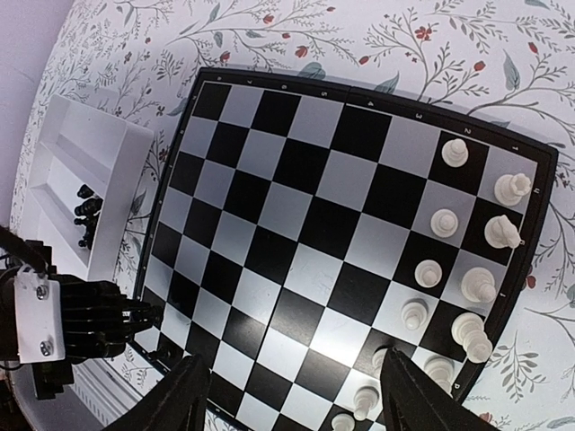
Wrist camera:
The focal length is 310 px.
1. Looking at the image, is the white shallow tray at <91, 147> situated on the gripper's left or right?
Left, judging by the image.
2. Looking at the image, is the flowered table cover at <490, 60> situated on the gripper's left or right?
Right, judging by the image.
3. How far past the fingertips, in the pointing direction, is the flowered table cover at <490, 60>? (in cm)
Approximately 12.9 centimetres.
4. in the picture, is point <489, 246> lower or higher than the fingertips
Point <489, 246> is higher in the picture.
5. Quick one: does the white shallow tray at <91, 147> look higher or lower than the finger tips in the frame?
In the frame, the white shallow tray at <91, 147> appears higher than the finger tips.
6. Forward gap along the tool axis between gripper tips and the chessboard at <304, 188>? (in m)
About 0.123 metres along the axis.
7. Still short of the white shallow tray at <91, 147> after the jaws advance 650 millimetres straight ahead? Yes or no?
No.
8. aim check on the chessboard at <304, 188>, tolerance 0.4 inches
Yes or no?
No.
